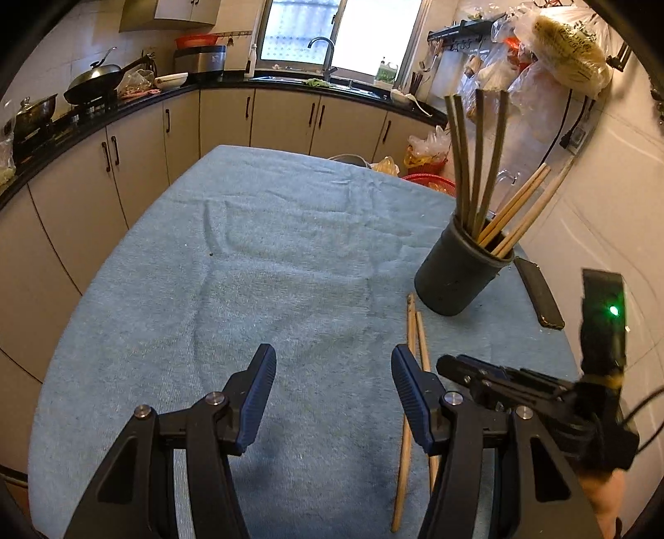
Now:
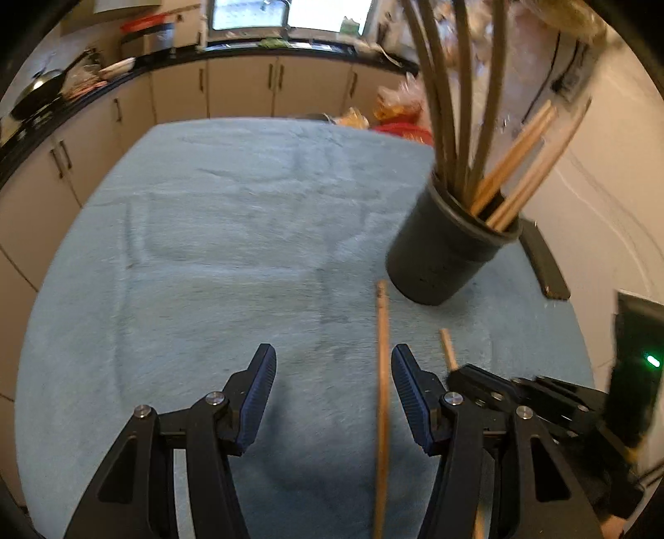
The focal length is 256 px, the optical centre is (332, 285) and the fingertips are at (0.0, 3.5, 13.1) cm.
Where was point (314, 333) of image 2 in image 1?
[362, 321]
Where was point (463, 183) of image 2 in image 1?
[473, 221]
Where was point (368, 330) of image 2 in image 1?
[400, 326]
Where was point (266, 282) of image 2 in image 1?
[328, 283]
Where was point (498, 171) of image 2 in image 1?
[501, 215]
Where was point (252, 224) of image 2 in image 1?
[314, 240]
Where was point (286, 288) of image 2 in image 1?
[342, 289]
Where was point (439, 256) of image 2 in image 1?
[455, 274]
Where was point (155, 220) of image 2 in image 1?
[232, 223]
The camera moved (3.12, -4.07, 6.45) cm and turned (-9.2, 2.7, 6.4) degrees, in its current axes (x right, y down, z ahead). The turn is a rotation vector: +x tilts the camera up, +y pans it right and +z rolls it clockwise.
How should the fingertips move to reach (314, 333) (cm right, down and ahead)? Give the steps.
Same point in image 1: (362, 321)
Lens distortion: small
Corrected for the turn = (362, 321) rotated by (9.2, -2.7, -6.4) degrees = (351, 277)
Parallax in y = 277 - 333 = -56 px
Pixels from centre = 277 - 285 = -8 px
Depth = (focal length * move down - pixels from centre * move ahead) / parallax = (256 * (-4.07) - (-8) * 6.45) / (-56) = (-1041.92 - (-51.6)) / (-56) = -990.32 / (-56) = 17.7 cm
Right of the camera = (x - centre x) * depth / focal length = (314 - 332) * 17.7 / 256 = -1.2 cm
Down from the camera = (y - centre y) * depth / focal length = (333 - 285) * 17.7 / 256 = 3.3 cm
From the fingertips = (right, down, depth) - fingertips = (-1.2, 3.3, 17.7) - (0.0, 3.5, 13.1) = (-1.2, -0.2, 4.6) cm
Between the fingers? no
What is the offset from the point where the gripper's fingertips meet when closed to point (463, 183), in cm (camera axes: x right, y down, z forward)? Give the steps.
Same point in image 1: (473, 221)
Lens distortion: significant, but it mostly cancels in the depth
Corrected for the turn = (473, 221) rotated by (9.2, -2.7, -6.4) degrees = (455, 162)
Parallax in y = 162 - 183 = -21 px
Pixels from centre = 162 - 285 = -123 px
Depth = (focal length * move down - pixels from centre * move ahead) / parallax = (256 * (-4.07) - (-123) * 6.45) / (-21) = (-1041.92 - (-793.35)) / (-21) = -248.57 / (-21) = 11.8 cm
Right of the camera: about 7.2 cm
Down from the camera: about -5.5 cm
From the fingertips = (right, down, depth) - fingertips = (7.2, -5.5, 11.8) - (0.0, 3.5, 13.1) = (7.2, -9.0, -1.3) cm
Between the fingers? no
